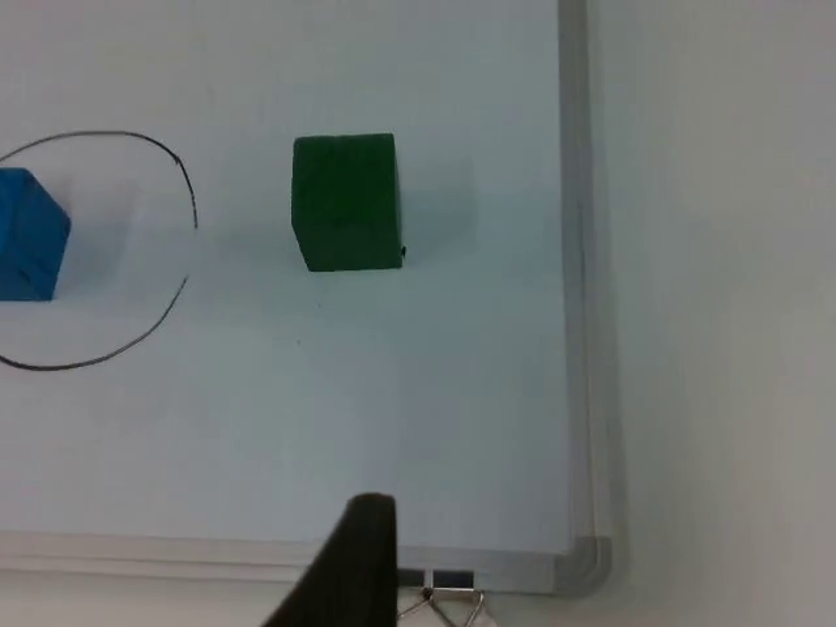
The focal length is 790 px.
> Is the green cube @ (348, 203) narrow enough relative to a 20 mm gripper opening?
No
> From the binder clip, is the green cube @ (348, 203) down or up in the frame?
Up
